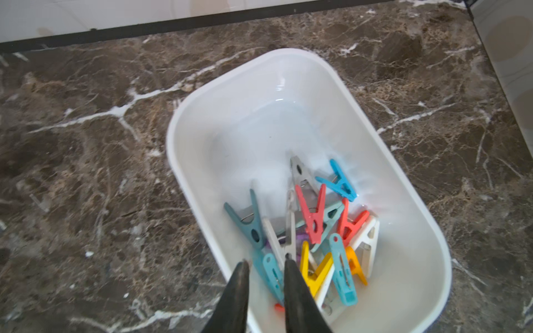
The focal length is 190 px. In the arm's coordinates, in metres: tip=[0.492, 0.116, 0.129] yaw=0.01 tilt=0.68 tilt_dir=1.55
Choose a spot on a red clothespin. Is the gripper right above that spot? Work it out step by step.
Red clothespin: at (313, 219)
Spot straight below the gripper: (263, 240)
Gap right in the picture ≈ 0.049 m
Gap up in the picture ≈ 0.022 m
Picture right, in the arm's axes = (cos(yaw), sin(yaw)) = (cos(0.01), sin(0.01)) = (1.000, 0.010)
Picture up, in the arm's axes = (-sin(yaw), cos(yaw)) = (-0.010, 1.000)
Move = gap right × picture right + gap up × picture up = 0.049 × (1.000, 0.010) + 0.022 × (-0.010, 1.000) = (0.049, 0.022) m
Goal = tip + move = (0.492, 0.116) + (0.049, 0.022) = (0.541, 0.138) m
Length of the move = √(0.049² + 0.022²) = 0.054 m
Lined up (within 0.02 m)? 0.054 ≥ 0.02, so no
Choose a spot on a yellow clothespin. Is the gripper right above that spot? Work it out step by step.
Yellow clothespin: at (315, 279)
Spot straight below the gripper: (263, 240)
Gap right in the picture ≈ 0.050 m
Gap up in the picture ≈ -0.030 m
Picture right, in the arm's axes = (cos(yaw), sin(yaw)) = (cos(0.01), sin(0.01)) = (1.000, 0.010)
Picture up, in the arm's axes = (-sin(yaw), cos(yaw)) = (-0.010, 1.000)
Move = gap right × picture right + gap up × picture up = 0.050 × (1.000, 0.010) + (-0.030) × (-0.010, 1.000) = (0.050, -0.029) m
Goal = tip + move = (0.492, 0.116) + (0.050, -0.029) = (0.542, 0.087) m
Length of the move = √(0.050² + (-0.029)²) = 0.058 m
Lined up (within 0.02 m)? 0.058 ≥ 0.02, so no
